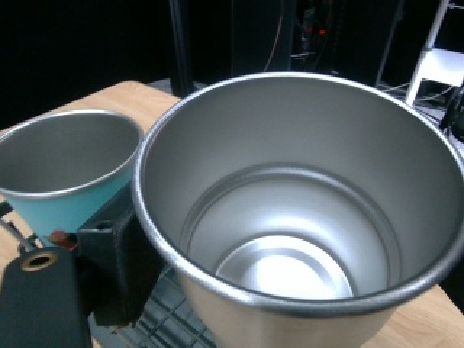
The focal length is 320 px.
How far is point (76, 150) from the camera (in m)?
0.221
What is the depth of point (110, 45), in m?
1.302
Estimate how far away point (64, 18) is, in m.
1.122
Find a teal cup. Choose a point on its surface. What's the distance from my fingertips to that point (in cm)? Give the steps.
Where the fingertips would meet: pixel (282, 192), depth ~ 11.2 cm
Teal cup: pixel (55, 166), depth ~ 21.6 cm
Forward = object depth - fingertip depth = 21.6 - 11.2 = 10.4 cm
Right of the fingertips ~ -14.8 cm
Down from the fingertips ~ -1.2 cm
Total distance = sqrt(forward**2 + right**2 + down**2) = sqrt(10.4**2 + (-14.8)**2 + (-1.2)**2) = 18.1 cm
